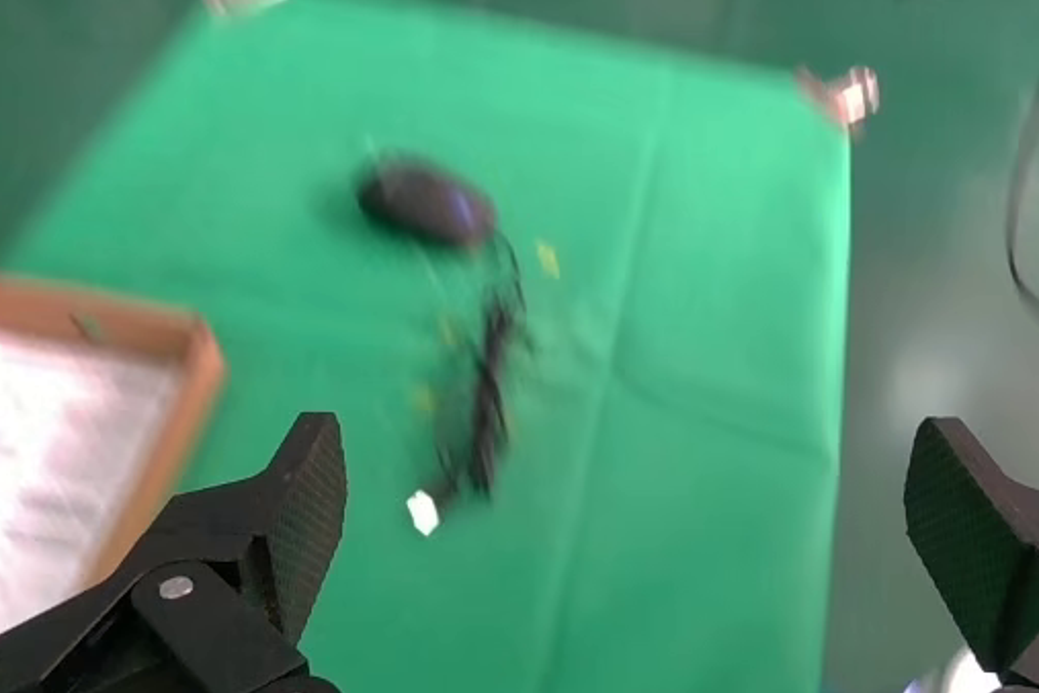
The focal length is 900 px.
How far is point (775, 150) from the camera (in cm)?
73.4
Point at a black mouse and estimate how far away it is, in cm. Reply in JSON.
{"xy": [414, 197], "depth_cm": 63.3}
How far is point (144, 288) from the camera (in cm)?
59.9
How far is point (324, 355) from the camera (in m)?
0.580
